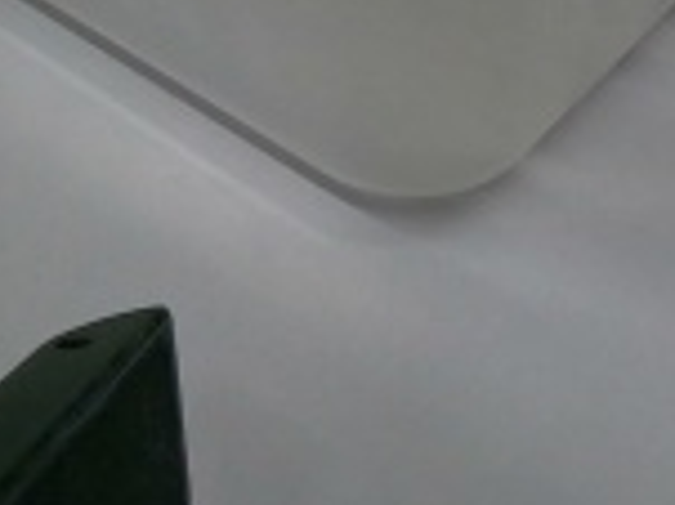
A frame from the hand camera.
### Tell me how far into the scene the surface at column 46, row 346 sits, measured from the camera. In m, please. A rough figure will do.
Close to 0.09 m.

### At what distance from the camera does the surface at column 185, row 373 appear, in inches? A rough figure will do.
Estimated at 6 in.

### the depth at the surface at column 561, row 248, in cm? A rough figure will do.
The camera is 15 cm from the surface at column 561, row 248.

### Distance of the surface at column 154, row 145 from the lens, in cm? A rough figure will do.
Its depth is about 17 cm.

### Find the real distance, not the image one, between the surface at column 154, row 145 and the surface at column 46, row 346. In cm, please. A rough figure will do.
My estimate is 9 cm.

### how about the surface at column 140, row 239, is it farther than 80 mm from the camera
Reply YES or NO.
YES.

